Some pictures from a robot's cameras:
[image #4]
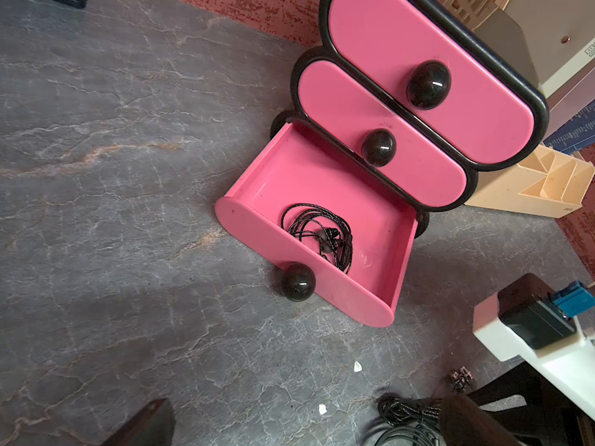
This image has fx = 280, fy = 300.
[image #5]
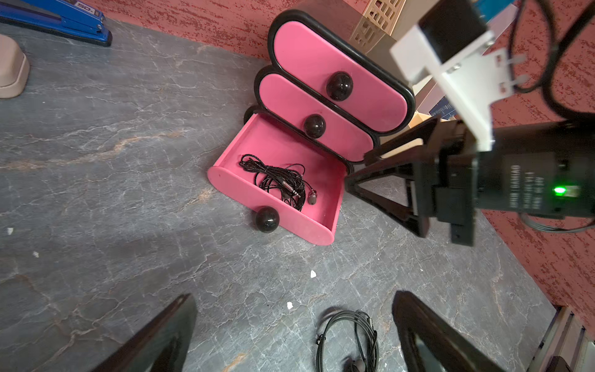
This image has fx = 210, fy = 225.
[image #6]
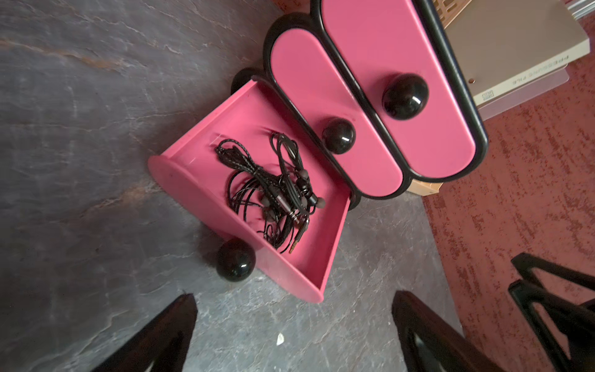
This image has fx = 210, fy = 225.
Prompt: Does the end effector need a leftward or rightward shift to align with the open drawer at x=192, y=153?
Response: Left

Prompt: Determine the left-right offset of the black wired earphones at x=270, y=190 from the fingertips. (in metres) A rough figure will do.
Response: 0.02 m to the left

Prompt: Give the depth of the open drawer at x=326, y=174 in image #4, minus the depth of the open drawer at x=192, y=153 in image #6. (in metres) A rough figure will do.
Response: 0.15 m

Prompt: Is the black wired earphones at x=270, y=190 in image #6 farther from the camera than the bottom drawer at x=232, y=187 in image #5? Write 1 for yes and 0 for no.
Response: 0

